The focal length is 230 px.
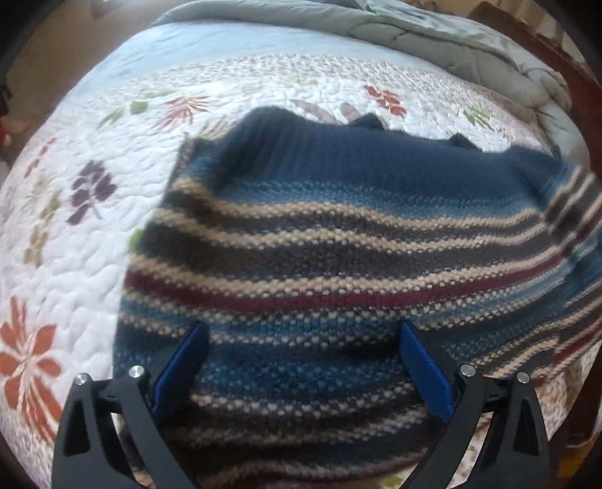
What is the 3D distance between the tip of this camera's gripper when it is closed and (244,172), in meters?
0.095

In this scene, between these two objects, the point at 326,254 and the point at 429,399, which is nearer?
the point at 429,399

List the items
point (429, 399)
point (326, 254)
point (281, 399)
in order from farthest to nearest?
1. point (326, 254)
2. point (281, 399)
3. point (429, 399)

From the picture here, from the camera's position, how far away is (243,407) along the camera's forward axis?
0.274ft

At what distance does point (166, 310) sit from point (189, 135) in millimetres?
180

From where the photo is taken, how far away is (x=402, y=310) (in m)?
0.106

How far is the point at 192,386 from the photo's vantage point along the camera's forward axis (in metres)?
0.085

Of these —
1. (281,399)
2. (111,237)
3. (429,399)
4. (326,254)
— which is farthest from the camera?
(111,237)

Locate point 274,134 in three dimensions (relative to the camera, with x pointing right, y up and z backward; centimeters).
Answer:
(-1.9, 8.9, -15.2)

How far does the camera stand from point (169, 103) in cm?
22.4

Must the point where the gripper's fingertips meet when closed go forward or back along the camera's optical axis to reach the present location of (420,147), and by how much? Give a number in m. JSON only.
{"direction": "forward", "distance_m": 0.024}

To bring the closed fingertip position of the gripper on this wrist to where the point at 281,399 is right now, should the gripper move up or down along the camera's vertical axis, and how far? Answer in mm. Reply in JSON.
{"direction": "down", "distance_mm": 28}

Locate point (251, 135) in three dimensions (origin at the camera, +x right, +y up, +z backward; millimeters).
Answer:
(-34, 85, -146)

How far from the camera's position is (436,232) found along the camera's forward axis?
12.7 centimetres

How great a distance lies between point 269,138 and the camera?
149 millimetres

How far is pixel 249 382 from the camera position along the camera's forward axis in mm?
90

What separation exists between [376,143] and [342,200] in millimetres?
68

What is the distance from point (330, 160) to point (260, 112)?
7.6cm

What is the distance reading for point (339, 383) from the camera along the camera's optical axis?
0.298 feet

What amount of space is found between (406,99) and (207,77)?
32.3 centimetres

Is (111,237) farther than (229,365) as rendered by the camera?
Yes

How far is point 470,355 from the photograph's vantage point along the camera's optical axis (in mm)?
90

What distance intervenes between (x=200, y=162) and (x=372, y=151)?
11.8 cm

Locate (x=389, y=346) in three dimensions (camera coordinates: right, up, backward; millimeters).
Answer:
(44, -44, -101)

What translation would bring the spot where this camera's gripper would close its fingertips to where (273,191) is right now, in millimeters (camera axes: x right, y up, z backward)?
(-15, 72, -1)

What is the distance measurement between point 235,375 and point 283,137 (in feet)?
0.503

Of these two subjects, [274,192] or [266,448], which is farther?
[274,192]
